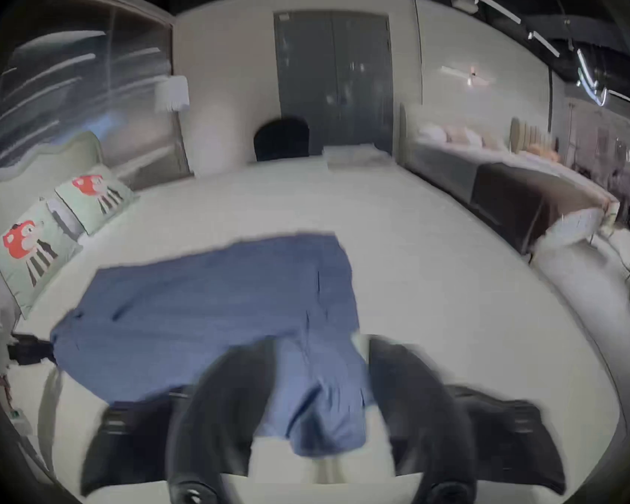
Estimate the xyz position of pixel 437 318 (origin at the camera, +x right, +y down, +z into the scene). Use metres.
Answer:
(0.161, 0.090, 0.241)

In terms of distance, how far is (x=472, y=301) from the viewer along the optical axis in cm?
25.2

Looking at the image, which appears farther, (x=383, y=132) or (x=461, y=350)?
(x=383, y=132)

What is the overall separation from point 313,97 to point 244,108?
0.83 meters

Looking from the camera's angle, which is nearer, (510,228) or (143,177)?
(510,228)

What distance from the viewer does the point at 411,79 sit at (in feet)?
6.36

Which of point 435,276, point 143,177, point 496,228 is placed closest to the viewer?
point 435,276

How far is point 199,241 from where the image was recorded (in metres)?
0.45

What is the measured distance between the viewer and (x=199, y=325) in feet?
0.82

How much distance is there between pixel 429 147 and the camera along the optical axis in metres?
1.84

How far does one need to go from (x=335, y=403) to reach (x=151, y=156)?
99.88 inches

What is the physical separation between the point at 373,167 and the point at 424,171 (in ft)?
5.21

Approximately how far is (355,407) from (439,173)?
216.3 centimetres

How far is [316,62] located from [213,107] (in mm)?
1346

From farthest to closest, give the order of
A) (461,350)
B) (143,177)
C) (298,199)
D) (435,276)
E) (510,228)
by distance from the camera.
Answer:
(143,177)
(510,228)
(298,199)
(435,276)
(461,350)

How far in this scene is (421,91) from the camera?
2.02m

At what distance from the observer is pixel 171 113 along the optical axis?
5.894 feet

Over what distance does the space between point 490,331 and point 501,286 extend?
109mm

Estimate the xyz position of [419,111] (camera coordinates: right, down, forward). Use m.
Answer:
(1.293, -1.753, 2.052)

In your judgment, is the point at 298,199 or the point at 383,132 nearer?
the point at 298,199

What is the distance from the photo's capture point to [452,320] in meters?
0.23

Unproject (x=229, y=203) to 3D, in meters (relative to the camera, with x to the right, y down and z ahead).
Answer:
(-0.276, -0.155, 0.637)

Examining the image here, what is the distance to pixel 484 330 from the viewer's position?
0.690 ft
